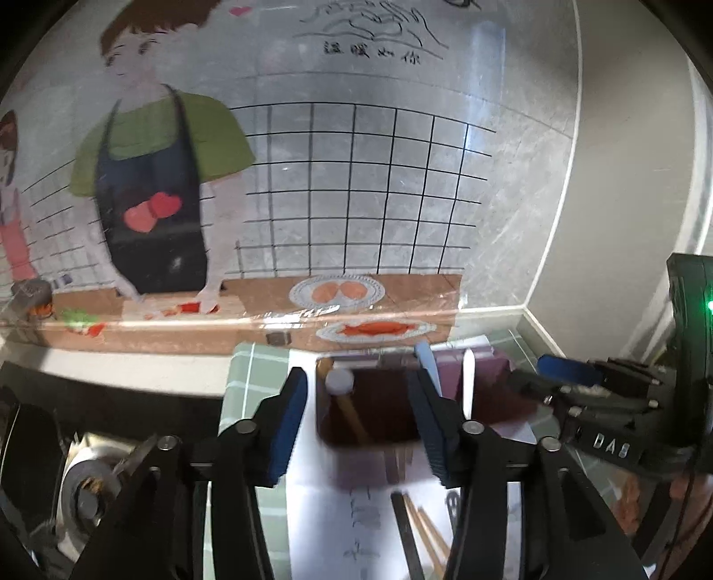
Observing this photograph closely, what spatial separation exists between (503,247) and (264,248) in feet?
1.010

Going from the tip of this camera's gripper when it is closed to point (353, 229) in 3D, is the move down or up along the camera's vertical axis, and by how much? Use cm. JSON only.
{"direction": "up", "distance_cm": 11.4}

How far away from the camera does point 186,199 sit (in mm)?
238

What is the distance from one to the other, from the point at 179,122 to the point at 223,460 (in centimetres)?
29.4

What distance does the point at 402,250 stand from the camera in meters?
0.318

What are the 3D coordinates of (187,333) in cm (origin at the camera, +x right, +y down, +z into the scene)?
(-23.6, 4.4, 32.6)

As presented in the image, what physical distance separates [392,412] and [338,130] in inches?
10.66

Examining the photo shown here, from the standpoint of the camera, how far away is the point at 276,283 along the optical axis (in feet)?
1.047

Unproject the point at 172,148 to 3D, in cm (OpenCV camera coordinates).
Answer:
(-19.1, -15.8, 20.1)

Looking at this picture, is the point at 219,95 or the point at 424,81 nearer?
the point at 219,95

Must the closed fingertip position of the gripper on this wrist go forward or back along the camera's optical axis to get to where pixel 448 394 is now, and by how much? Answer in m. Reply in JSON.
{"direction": "forward", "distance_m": 0.122}

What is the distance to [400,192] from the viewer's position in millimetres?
276

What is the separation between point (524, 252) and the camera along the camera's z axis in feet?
1.136

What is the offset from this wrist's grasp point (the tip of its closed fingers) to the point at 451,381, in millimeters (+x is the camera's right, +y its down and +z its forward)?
(92, 43, 119)

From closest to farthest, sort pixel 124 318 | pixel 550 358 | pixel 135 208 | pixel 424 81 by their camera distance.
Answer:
pixel 550 358, pixel 424 81, pixel 135 208, pixel 124 318

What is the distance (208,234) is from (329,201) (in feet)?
0.462

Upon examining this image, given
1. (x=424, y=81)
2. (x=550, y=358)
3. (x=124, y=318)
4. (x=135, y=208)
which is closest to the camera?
(x=550, y=358)

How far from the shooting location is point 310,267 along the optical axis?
0.314 meters

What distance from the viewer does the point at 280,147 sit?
0.749 feet

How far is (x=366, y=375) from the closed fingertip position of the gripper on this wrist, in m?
0.106

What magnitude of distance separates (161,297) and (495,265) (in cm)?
46.4

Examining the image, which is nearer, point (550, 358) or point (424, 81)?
point (550, 358)

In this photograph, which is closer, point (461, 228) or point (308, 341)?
point (461, 228)

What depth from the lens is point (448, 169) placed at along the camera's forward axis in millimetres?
265

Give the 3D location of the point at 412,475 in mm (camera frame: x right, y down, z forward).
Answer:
(51, 162, 216)

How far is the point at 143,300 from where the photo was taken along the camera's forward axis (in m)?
0.296

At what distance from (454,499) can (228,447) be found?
0.856 feet
